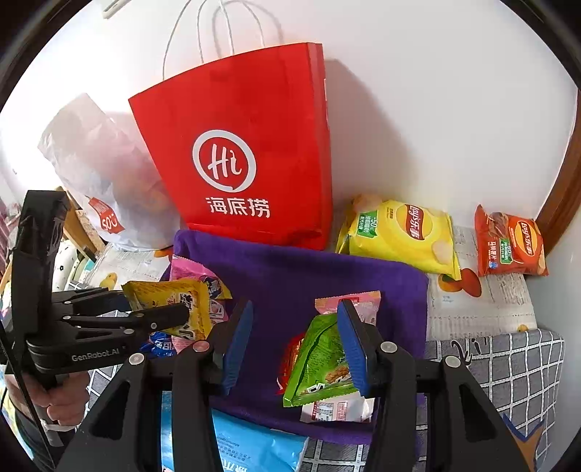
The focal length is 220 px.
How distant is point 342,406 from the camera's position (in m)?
0.166

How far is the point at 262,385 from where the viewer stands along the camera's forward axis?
8.13 inches

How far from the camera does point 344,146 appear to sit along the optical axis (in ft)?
0.962

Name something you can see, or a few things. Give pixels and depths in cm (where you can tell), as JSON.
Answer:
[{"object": "green packet", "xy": [316, 363], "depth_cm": 15.4}, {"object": "red bag", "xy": [247, 153], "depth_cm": 21.6}, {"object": "towel", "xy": [291, 276], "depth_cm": 29.2}, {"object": "yellow packet", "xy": [171, 301]}]

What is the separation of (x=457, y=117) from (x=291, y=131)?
0.237 meters

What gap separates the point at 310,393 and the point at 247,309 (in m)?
0.101

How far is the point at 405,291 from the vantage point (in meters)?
0.241

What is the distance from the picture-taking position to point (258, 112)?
17.7 cm

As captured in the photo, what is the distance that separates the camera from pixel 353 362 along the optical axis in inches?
3.32

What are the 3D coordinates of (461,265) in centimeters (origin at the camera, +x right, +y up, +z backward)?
(26.3, -3.0, -28.2)

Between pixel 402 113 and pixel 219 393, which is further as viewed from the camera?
pixel 402 113

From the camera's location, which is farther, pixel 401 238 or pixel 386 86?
pixel 401 238

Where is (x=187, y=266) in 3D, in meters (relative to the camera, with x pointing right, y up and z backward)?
(-0.136, -0.025, -0.261)

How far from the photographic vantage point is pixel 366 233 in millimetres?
286

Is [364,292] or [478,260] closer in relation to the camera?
[364,292]

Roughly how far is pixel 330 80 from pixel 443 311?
33.1 cm

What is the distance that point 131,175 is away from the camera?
267 millimetres

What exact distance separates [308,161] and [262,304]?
0.178 metres
